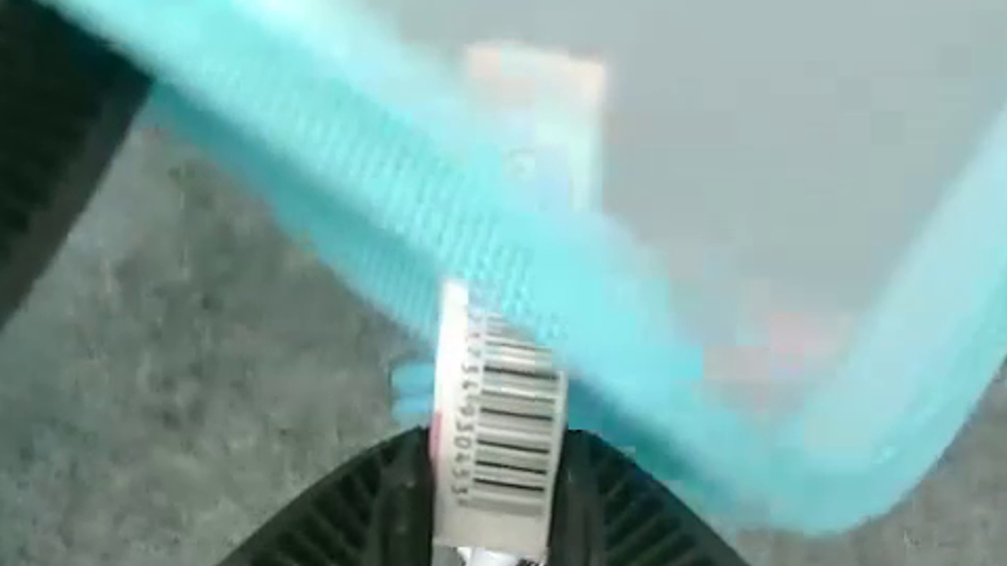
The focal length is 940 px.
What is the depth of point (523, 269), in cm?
12.2
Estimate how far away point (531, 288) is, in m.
0.122
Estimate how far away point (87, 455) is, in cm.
23.8
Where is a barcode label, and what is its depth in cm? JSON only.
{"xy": [500, 418], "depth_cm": 12.7}
